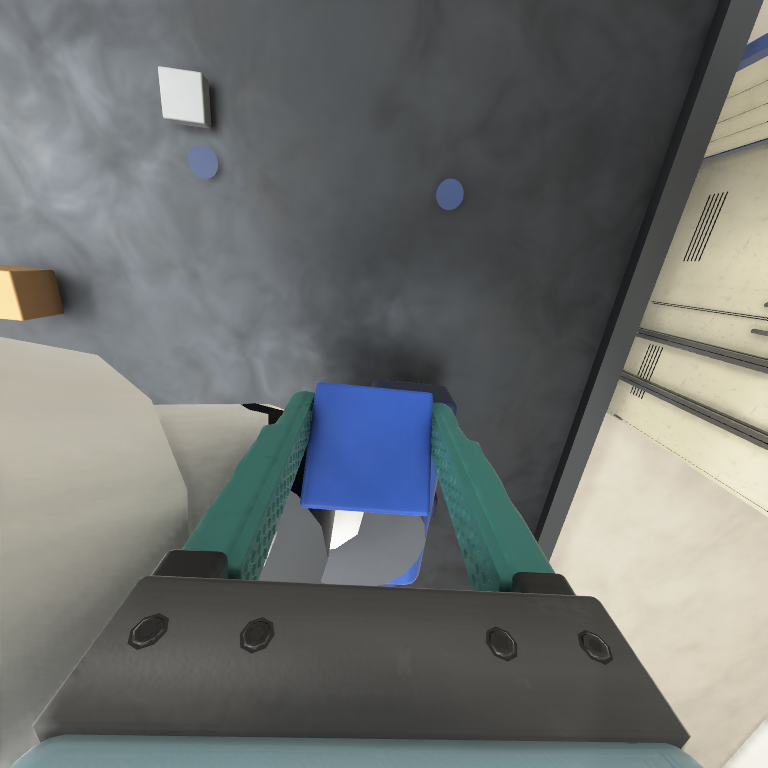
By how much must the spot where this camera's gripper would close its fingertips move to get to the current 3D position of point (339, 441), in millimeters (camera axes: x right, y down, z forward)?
(-13, 11, -22)

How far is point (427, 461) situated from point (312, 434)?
0.174 ft

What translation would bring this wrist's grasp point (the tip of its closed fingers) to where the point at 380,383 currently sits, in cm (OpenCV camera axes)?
(0.2, -1.5, 19.6)

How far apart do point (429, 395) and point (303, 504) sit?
0.07 meters

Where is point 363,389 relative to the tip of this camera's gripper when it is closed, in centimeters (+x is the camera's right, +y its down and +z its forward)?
(-0.3, -1.2, -1.4)

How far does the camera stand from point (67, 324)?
0.39 metres

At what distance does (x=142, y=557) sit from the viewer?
77 millimetres

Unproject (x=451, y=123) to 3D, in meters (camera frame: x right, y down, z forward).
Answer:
(0.069, -0.267, 0.334)

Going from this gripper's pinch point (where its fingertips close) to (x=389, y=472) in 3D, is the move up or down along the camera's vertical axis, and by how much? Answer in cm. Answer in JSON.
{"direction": "down", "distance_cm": 2.5}

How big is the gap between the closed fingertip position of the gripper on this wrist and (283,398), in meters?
0.30

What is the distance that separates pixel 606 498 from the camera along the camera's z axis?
1.50 m

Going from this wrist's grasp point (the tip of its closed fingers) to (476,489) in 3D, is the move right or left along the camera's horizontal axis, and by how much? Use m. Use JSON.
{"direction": "right", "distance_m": 0.035}

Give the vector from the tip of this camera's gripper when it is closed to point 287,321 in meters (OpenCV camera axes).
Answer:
(-0.112, -0.091, 0.232)

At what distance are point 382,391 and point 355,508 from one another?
53mm

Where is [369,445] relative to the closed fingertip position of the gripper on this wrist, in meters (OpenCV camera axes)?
(0.000, 0.013, -0.021)

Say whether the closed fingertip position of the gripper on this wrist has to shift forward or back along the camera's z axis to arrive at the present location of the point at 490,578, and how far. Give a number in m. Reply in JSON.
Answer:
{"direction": "back", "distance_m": 0.089}

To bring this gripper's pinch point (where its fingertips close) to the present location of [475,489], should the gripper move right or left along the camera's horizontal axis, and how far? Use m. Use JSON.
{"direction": "right", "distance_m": 0.035}

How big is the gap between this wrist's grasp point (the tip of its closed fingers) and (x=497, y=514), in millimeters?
88

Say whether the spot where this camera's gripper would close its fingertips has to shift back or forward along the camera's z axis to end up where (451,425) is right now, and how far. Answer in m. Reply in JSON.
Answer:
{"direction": "back", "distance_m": 0.024}

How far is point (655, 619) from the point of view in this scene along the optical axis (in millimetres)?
1804
